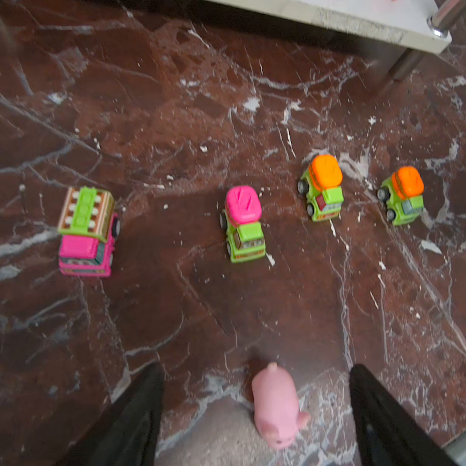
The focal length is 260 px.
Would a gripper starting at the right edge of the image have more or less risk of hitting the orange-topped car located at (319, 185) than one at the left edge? More
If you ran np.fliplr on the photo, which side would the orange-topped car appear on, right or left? Left
